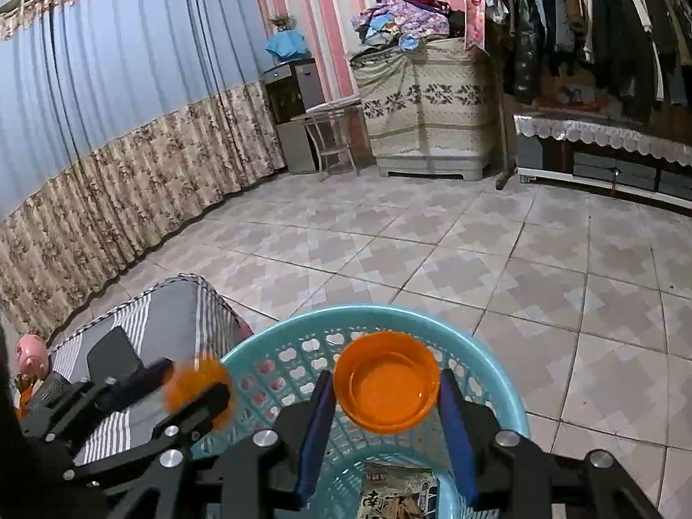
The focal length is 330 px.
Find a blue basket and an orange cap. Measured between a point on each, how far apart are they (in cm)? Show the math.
Blue basket: at (510, 416), depth ≈ 17.4 cm
Orange cap: at (387, 382), depth ≈ 12.3 cm
Gap across the image ≈ 8.4 cm
Depth gap = 17.4 − 12.3 = 5.1 cm
Distance = √(gap across the image² + depth gap²) = √(8.4² + 5.1²) = 9.8 cm
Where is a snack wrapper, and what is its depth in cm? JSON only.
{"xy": [397, 511], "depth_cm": 29.6}
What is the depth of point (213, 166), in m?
2.32
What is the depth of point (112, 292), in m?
1.70
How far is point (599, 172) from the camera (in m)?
1.39
